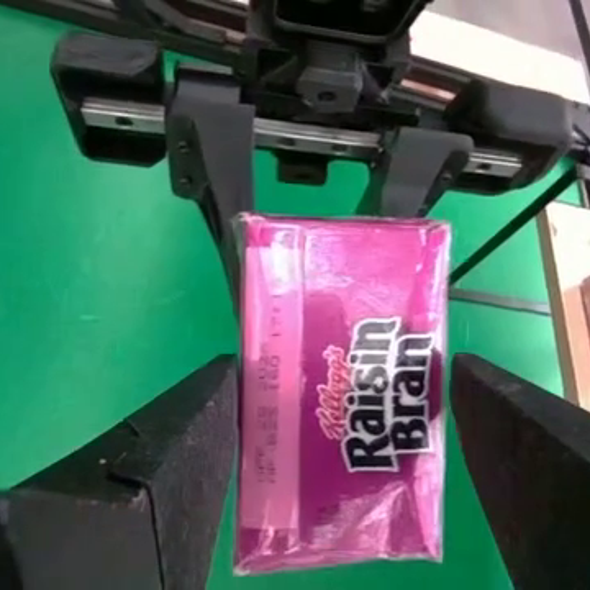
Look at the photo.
**how far to the pink Raisin Bran box at (341,276) from the fingertips**
approx 0.02m

